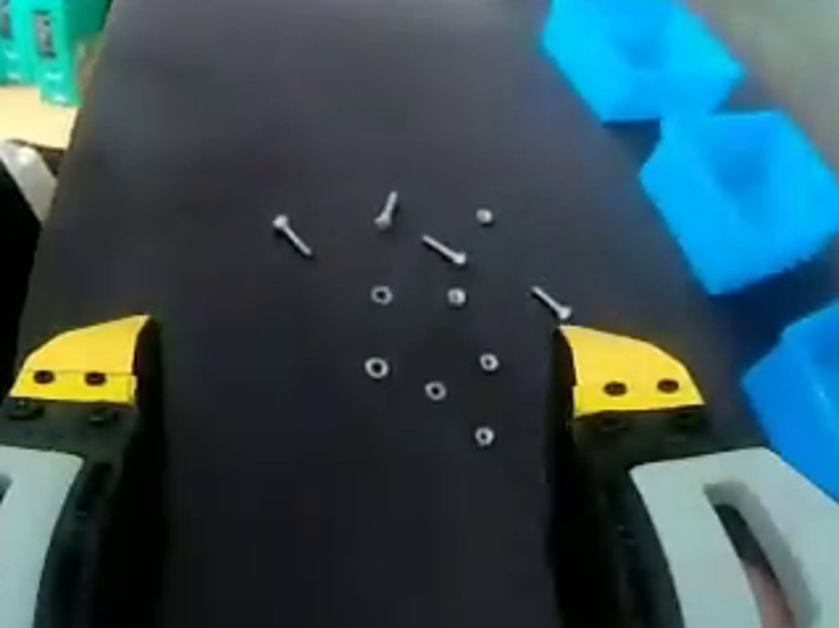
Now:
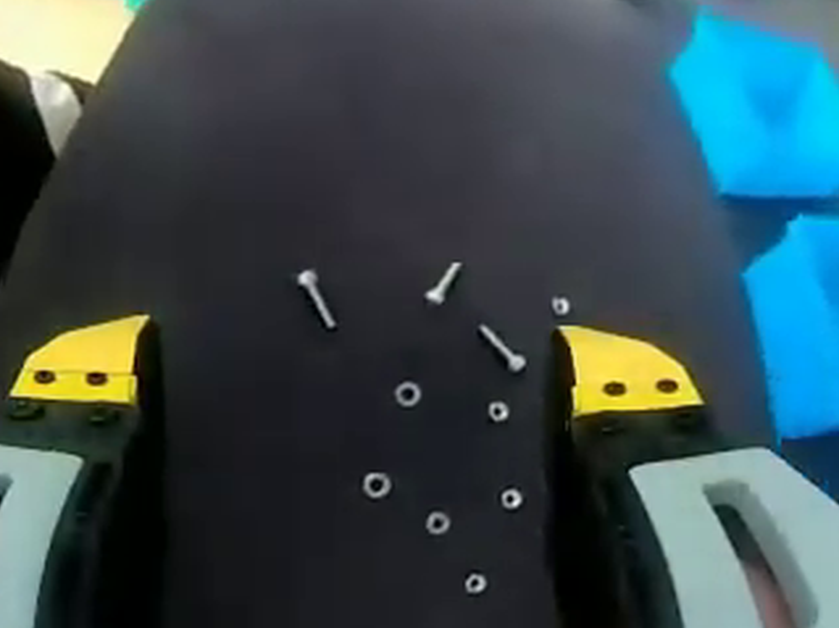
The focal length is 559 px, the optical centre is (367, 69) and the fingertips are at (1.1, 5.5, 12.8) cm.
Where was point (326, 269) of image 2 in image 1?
[295, 217]
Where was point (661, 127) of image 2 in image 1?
[545, 91]
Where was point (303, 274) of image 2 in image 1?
[277, 219]
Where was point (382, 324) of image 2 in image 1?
[349, 250]
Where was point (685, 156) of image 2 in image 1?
[570, 108]
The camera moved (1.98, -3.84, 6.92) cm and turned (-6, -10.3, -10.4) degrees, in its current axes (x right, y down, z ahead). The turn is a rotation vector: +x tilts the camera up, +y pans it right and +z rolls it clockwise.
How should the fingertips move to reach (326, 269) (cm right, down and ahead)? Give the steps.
Match in image 1: (295, 217)
Lens distortion: small
Corrected for the turn = (295, 217) rotated by (6, 10.3, 10.4) degrees = (376, 149)
Parallax in y = 149 - 269 = -120 px
Pixels from centre = 149 - 69 = 80 px
Depth = (focal length × move down - pixels from centre × move ahead) / parallax = (559 × (-3.84) - 80 × 6.92) / (-120) = (-2146.56 - 553.6) / (-120) = -2700.16 / (-120) = 22.5 cm
Right of the camera ≈ -1.7 cm
Down from the camera ≈ 8.4 cm
From the fingertips = (right, down, depth) - fingertips = (-1.7, 8.4, 22.5) - (1.1, 5.5, 12.8) = (-2.8, 2.9, 9.7) cm
Between the fingers? no
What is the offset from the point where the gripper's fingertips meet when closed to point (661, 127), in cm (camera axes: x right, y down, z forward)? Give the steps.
Match in image 1: (545, 91)
Lens distortion: too large to triangulate
Depth ≈ 32.5 cm
Right of the camera ≈ 19.0 cm
Down from the camera ≈ 3.7 cm
From the fingertips = (right, down, depth) - fingertips = (19.0, 3.7, 32.5) - (1.1, 5.5, 12.8) = (17.9, -1.8, 19.7) cm
Between the fingers? no
